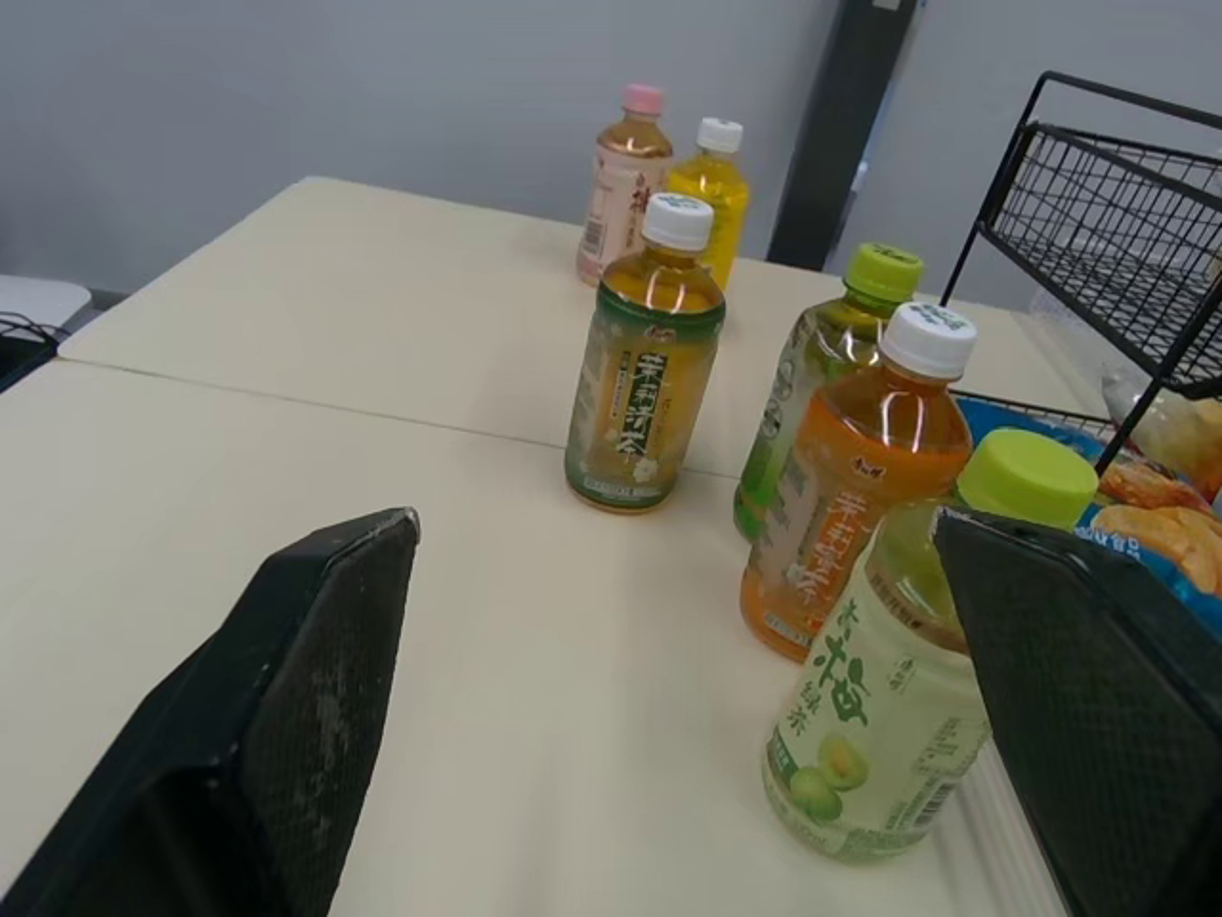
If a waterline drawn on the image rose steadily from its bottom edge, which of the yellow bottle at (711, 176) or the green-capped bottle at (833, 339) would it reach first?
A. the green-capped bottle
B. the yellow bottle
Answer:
A.
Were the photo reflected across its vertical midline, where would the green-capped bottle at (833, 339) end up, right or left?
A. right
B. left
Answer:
B.
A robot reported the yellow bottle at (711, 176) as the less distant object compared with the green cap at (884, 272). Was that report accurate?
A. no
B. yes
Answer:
A.
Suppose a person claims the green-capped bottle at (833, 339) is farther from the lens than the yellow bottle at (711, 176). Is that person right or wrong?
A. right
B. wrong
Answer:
B.
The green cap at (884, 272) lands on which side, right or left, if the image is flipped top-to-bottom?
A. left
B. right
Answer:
B.
